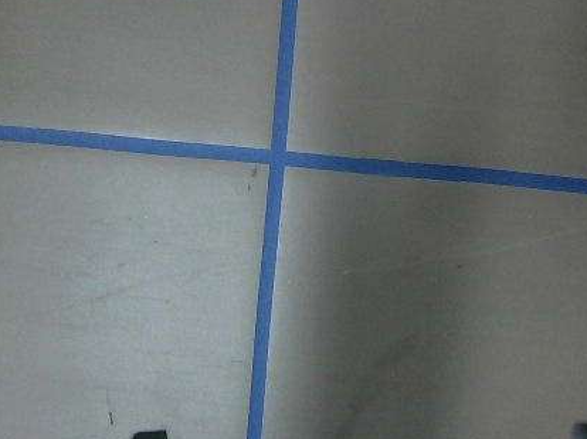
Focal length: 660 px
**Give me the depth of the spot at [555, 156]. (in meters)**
Roughly 0.42m

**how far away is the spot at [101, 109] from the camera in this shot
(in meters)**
Roughly 0.44m

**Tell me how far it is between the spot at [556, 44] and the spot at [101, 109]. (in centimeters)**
Roughly 30cm

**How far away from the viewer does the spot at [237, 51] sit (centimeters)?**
Roughly 43cm

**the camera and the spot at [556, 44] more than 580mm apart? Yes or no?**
No

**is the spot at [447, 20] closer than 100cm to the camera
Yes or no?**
Yes

